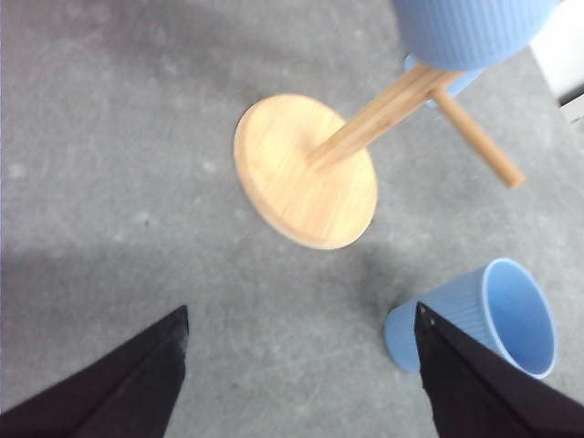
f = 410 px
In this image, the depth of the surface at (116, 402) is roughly 8.2 centimeters.
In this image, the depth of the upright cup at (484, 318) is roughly 27.3 centimeters.
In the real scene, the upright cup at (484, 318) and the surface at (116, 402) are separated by 24.8 centimeters, point to point.
